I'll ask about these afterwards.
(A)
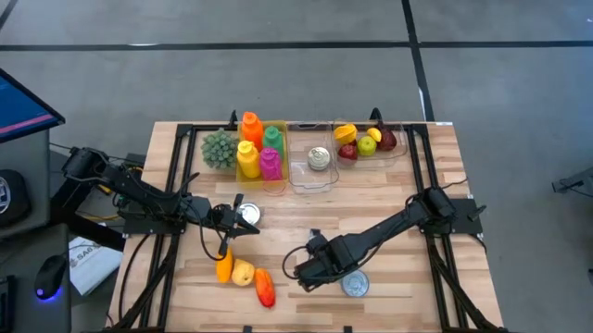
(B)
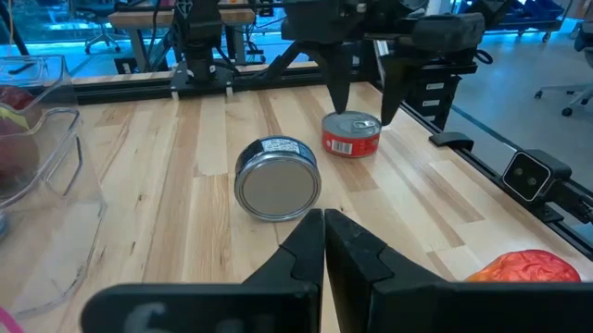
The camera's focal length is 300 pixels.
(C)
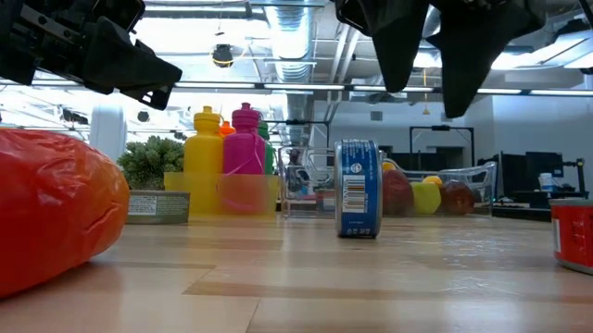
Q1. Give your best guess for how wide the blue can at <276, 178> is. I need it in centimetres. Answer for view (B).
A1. The blue can at <276, 178> has a width of 7.9 centimetres.

